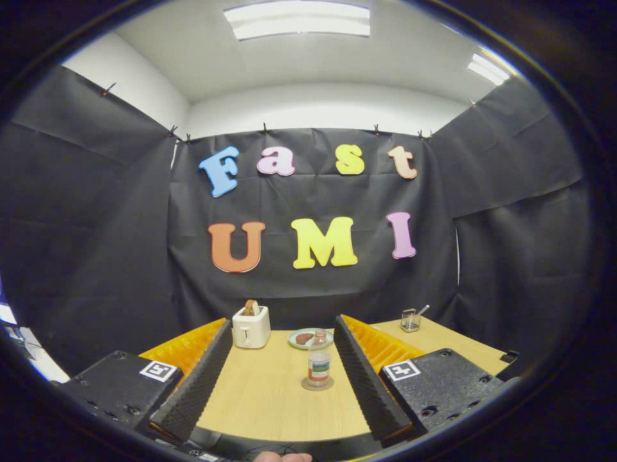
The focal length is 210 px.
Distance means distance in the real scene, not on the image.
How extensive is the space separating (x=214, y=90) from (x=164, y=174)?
1.656 metres

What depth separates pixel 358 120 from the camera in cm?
156.8

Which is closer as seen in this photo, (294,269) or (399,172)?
(294,269)

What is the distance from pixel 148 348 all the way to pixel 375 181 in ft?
5.750

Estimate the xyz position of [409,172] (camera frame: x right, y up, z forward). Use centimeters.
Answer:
(72.8, 47.3, 132.6)

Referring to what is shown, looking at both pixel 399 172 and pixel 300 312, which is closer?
pixel 300 312

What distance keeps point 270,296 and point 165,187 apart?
982mm

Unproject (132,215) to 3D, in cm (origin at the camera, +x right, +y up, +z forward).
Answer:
(-89.2, 10.3, 80.3)

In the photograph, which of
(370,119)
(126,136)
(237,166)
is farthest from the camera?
(370,119)

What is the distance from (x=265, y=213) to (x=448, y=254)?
48.23 inches

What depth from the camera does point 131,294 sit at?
0.708 meters

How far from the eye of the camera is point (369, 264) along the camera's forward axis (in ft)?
3.720

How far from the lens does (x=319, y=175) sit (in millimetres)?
1271

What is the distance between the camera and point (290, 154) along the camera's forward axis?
129.8cm

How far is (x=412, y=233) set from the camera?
1207mm

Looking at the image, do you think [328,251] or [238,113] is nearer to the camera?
[328,251]

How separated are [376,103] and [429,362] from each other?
2322 mm

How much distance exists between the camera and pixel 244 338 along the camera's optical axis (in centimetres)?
69.7

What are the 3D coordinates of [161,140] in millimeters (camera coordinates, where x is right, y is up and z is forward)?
(-955, 722, 1037)

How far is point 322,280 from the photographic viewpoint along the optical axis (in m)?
1.086

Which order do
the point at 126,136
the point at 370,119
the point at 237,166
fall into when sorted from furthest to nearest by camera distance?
1. the point at 370,119
2. the point at 237,166
3. the point at 126,136

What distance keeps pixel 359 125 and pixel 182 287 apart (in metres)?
1.896

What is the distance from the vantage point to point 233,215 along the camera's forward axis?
114.6cm
